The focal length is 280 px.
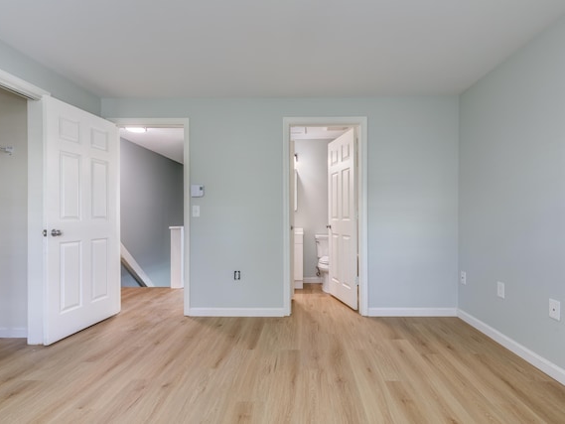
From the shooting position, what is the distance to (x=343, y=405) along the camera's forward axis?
1.48 metres

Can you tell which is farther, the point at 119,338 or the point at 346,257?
the point at 346,257

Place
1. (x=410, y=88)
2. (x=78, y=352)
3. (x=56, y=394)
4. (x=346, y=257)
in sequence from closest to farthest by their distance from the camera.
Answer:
(x=56, y=394)
(x=78, y=352)
(x=410, y=88)
(x=346, y=257)

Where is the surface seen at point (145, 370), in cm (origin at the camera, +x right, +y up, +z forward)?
(-90, -105, 189)

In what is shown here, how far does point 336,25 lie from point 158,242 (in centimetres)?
549

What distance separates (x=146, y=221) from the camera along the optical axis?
18.4 feet

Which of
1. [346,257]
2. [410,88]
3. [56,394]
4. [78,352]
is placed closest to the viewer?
[56,394]

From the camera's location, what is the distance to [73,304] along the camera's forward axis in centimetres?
248

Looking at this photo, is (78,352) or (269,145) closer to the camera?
(78,352)

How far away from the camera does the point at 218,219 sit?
2.88 metres

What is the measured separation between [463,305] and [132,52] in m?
3.57

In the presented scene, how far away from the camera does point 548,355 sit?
172cm

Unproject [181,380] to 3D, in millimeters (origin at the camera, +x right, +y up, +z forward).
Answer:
(-621, -1041, 1759)

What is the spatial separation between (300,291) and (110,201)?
2.45m

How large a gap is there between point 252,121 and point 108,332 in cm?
234

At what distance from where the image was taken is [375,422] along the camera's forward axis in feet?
4.43

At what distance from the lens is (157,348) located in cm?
221

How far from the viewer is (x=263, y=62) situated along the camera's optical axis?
2179mm

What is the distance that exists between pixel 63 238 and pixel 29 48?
1.43m

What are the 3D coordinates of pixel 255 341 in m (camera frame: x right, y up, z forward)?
(-0.21, -1.05, 2.28)

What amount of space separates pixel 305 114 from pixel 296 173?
152 cm

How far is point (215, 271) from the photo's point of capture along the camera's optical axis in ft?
9.44
